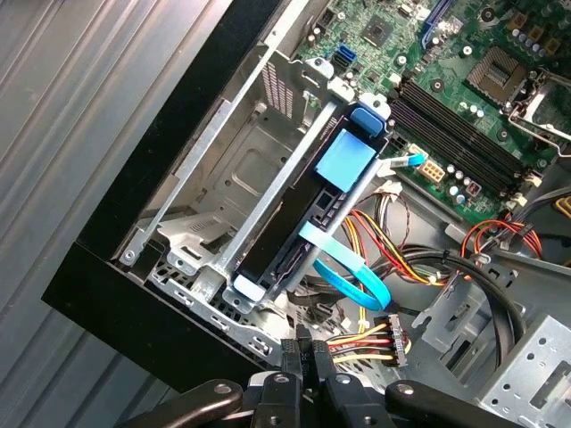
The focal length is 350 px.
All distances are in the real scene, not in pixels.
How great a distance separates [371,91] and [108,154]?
10.19 inches

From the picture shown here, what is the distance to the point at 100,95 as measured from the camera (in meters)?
0.34

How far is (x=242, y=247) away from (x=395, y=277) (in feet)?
0.67

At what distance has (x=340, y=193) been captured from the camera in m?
0.19

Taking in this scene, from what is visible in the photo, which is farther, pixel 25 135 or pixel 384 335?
pixel 25 135

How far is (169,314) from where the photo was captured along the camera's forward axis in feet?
0.56

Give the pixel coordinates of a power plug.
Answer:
[383,344]

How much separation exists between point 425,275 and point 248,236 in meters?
0.20

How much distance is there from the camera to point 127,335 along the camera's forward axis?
17.3 cm

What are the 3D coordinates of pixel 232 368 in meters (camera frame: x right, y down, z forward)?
(-0.026, 0.074, 0.174)

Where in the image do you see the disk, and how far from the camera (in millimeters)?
(294,234), 189 millimeters

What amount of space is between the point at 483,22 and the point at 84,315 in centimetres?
38.4

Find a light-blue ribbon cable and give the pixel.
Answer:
[376, 287]

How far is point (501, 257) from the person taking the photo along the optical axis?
29.3 cm

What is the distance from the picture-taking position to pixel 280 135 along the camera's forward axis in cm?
33.5

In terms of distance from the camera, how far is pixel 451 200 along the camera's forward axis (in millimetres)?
325

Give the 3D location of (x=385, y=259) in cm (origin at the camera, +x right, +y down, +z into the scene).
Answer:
(8.2, 3.3, 29.0)

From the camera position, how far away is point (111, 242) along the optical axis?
0.17 metres

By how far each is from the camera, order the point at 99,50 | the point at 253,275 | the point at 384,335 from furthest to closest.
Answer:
1. the point at 99,50
2. the point at 253,275
3. the point at 384,335

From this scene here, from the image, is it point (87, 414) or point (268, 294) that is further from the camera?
point (87, 414)
